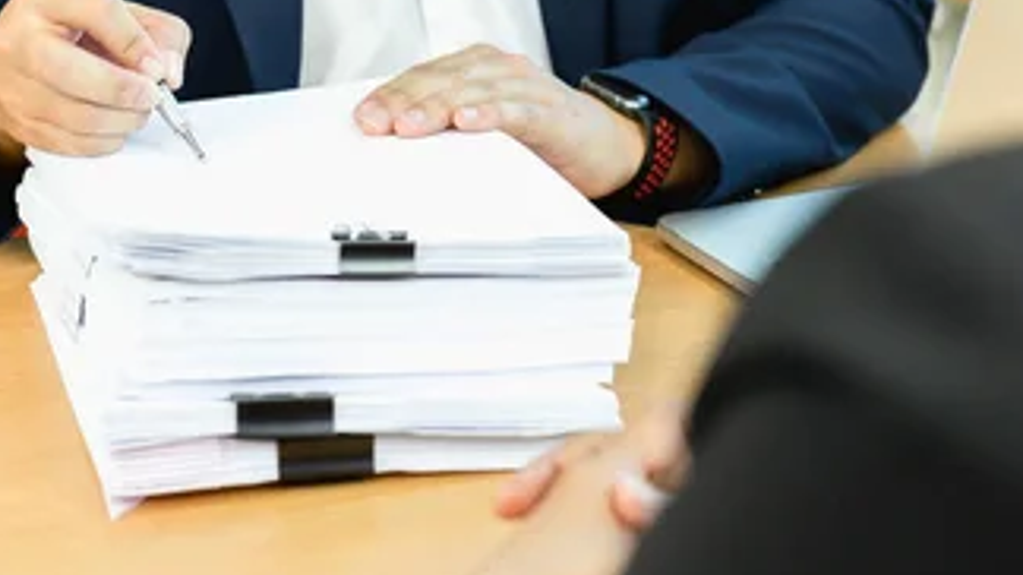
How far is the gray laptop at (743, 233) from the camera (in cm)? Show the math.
Edges: (657, 224), (854, 187)
Physical size ≈ 12.3 cm
Size in pixels = sqrt((854 - 657)^2 + (224 - 187)^2) = 200 px
Focal length ≈ 3970 px
Depth = focal length * physical size / size in pixels = 3970 * 12.3 / 200 = 244.2 cm
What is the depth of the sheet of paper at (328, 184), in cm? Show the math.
Edges: (35, 188), (567, 180)
Physical size ≈ 28.9 cm
Size in pixels = sqrt((567 - 35)^2 + (188 - 180)^2) = 532 px
Depth = focal length * physical size / size in pixels = 3970 * 28.9 / 532 = 215.7 cm
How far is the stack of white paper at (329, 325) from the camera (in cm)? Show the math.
Edges: (37, 314), (629, 244)
Physical size ≈ 31.6 cm
Size in pixels = sqrt((629 - 37)^2 + (314 - 244)^2) = 596 px
Depth = focal length * physical size / size in pixels = 3970 * 31.6 / 596 = 210.5 cm
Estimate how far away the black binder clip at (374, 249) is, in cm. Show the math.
Edges: (336, 252), (417, 252)
Physical size ≈ 4.3 cm
Size in pixels = 417 - 336 = 81 px
Depth = focal length * physical size / size in pixels = 3970 * 4.3 / 81 = 210.8 cm
